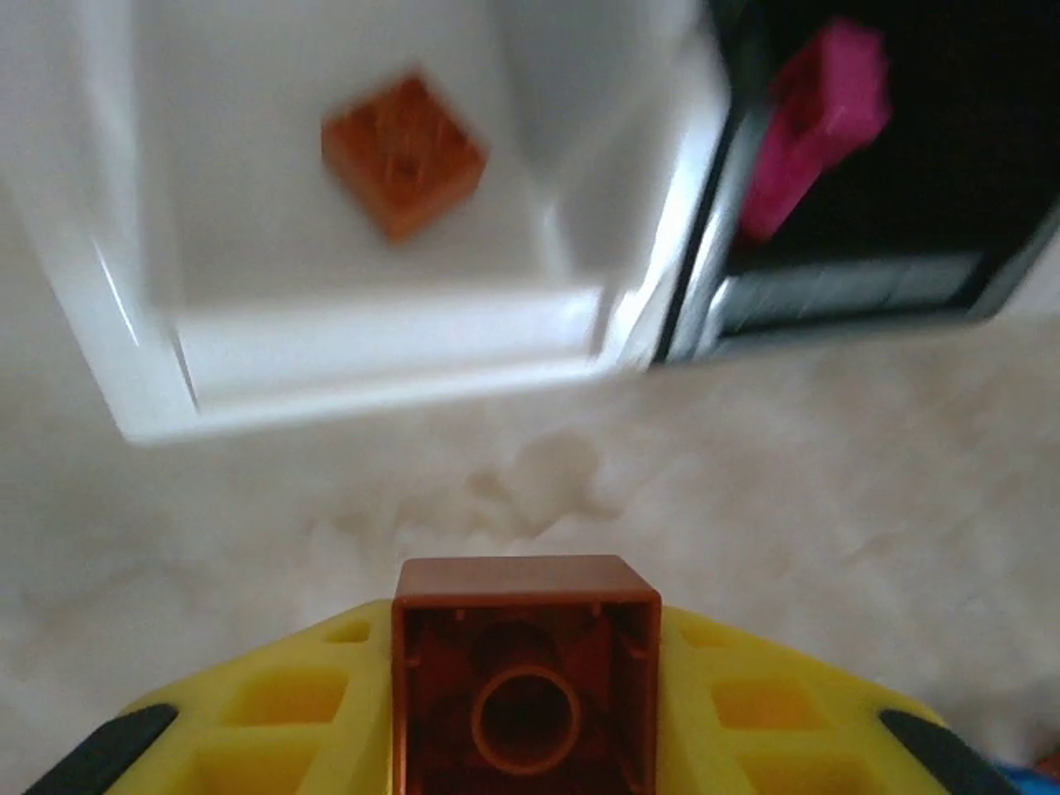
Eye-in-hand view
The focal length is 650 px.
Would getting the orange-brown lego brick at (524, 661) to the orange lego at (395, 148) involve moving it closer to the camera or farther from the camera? Farther.
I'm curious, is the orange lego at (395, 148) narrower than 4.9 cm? Yes.
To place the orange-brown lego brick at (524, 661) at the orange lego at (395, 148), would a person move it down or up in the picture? Up.
